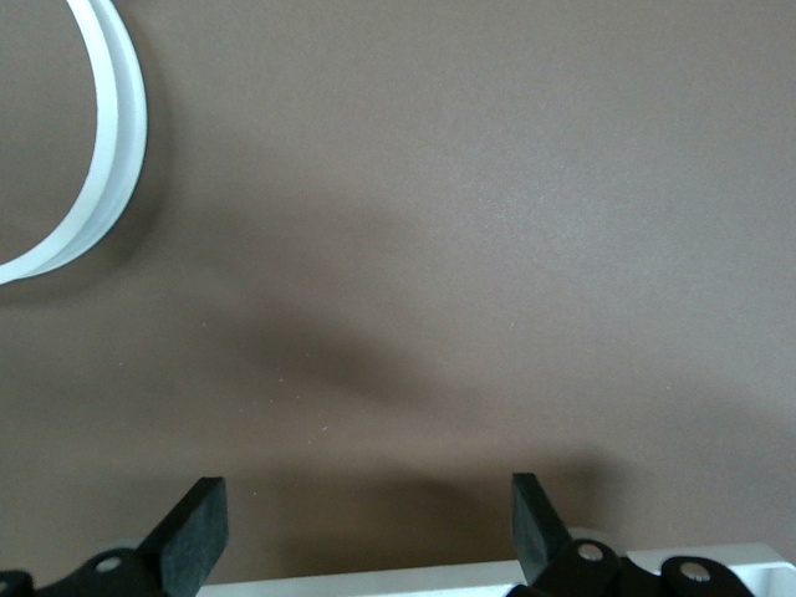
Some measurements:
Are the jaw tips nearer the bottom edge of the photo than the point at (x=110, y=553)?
no
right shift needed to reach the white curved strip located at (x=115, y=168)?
no
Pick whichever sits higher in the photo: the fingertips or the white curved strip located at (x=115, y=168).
the white curved strip located at (x=115, y=168)
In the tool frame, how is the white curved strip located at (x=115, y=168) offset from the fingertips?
left: 10.5 cm, up: 11.4 cm, forward: 3.8 cm
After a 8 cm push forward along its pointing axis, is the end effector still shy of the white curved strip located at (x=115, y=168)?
no
